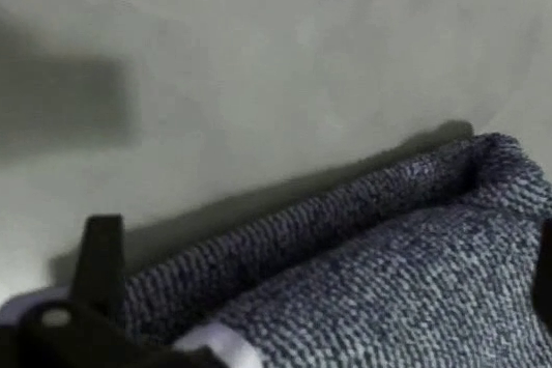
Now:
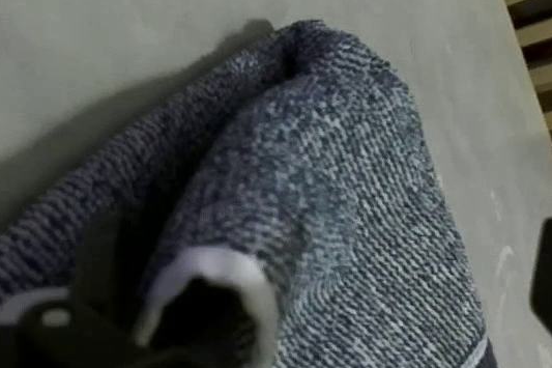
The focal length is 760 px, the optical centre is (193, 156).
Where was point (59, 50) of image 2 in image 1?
[246, 131]
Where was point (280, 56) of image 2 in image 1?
[461, 167]
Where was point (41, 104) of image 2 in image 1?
[217, 174]
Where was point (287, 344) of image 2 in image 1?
out of view
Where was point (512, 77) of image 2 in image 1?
out of view
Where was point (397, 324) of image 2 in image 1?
out of view
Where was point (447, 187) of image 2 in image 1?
out of view
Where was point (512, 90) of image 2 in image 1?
out of view
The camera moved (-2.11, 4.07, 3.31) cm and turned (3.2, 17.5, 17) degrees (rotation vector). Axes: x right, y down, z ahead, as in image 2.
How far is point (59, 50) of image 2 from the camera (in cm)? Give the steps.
Same point in image 1: (246, 131)
Lens distortion: small
Without the rotation = (246, 131) rotated by (-3.2, -17.5, -17) degrees = (10, 193)
Disparity in y = 193 - 50 = 143 px
Pixels from centre = 193 - 156 = 37 px
Depth = (focal length * move down - pixels from centre * move ahead) / disparity = (760 * 4.07 - 37 * 3.31) / 143 = (3093.2 - 122.47) / 143 = 2970.73 / 143 = 20.8 cm
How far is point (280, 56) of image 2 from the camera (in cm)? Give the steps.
Same point in image 1: (461, 167)
Lens distortion: small
Without the rotation = (461, 167) rotated by (-3.2, -17.5, -17) degrees = (220, 166)
Disparity in y = 166 - 56 = 110 px
Pixels from centre = 166 - 156 = 10 px
Depth = (focal length * move down - pixels from centre * move ahead) / disparity = (760 * 4.07 - 10 * 3.31) / 110 = (3093.2 - 33.1) / 110 = 3060.1 / 110 = 27.8 cm
